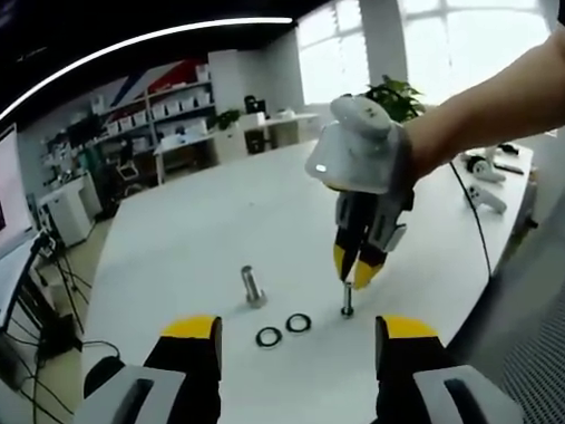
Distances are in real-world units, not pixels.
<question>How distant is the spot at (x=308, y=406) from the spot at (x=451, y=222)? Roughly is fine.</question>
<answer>47 cm</answer>
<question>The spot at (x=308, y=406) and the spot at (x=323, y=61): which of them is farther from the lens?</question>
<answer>the spot at (x=323, y=61)</answer>
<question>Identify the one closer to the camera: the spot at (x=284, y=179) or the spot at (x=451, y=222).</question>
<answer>the spot at (x=451, y=222)</answer>
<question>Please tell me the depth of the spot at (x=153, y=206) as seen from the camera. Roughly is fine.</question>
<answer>81 cm</answer>
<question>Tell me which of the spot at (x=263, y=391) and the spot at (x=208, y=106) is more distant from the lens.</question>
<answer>the spot at (x=208, y=106)</answer>
